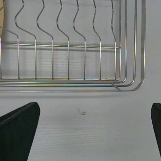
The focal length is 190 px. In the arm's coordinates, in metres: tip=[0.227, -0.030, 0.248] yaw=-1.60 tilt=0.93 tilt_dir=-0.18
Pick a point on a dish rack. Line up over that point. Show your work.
Dish rack: at (70, 37)
Going straight down, the gripper lands at: (76, 96)
Offset right in the image ≈ -0.012 m
Offset up in the image ≈ 0.117 m
Image right, in the arm's axes = (cos(yaw), sin(yaw)) = (cos(-1.60), sin(-1.60)) = (-0.029, -1.000)
Image up, in the arm's axes = (-sin(yaw), cos(yaw)) = (1.000, -0.029)
Move = offset right × image right + offset up × image up = -0.012 × (-0.029, -1.000) + 0.117 × (1.000, -0.029) = (0.117, 0.009) m
Target = tip + move = (0.227, -0.030) + (0.117, 0.009) = (0.344, -0.021) m
Length of the move = √(0.117² + 0.009²) = 0.117 m
Lined up to begin with (within 0.02 m)? 0.117 ≥ 0.02, so no
